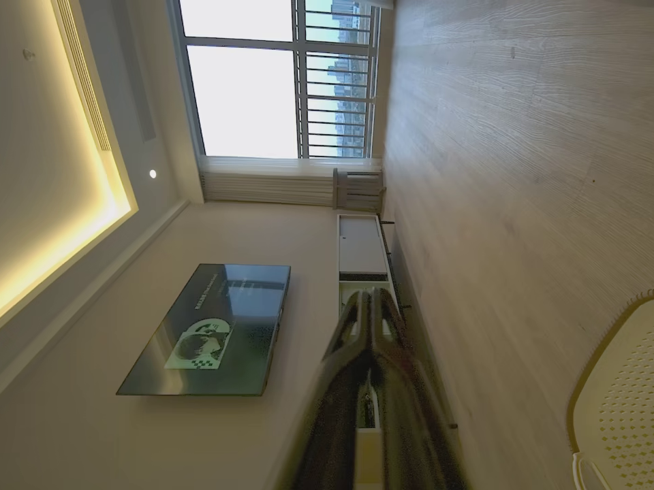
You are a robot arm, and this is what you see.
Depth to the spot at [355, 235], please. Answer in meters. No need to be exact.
approximately 2.65 meters
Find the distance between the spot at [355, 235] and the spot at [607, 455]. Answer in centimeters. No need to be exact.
approximately 227 centimeters
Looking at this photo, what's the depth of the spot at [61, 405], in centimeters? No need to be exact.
approximately 201 centimeters
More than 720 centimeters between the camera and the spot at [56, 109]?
no
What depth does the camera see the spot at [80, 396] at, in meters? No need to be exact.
approximately 2.05 meters
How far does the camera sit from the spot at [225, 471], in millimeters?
approximately 1590 millimeters
